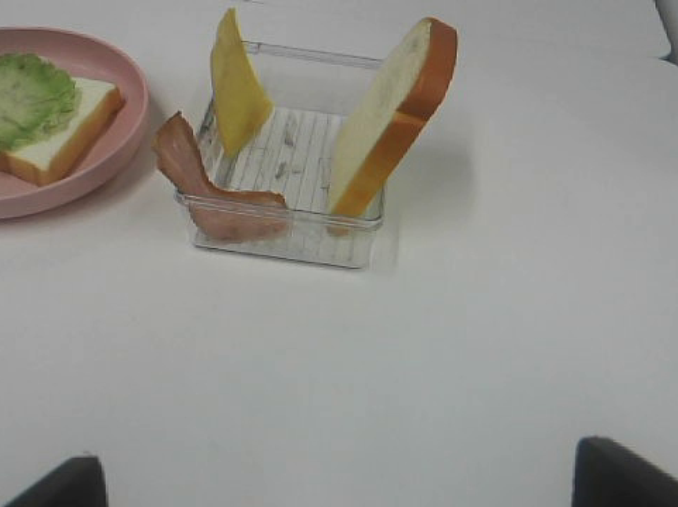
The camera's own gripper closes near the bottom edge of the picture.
The left/right gap between the gripper fingers and the bread slice at (408,90) measures 5.2 cm to the right.
The forward offset of the bread slice at (408,90) from the gripper's fingertips along the tool axis is 33.2 cm.
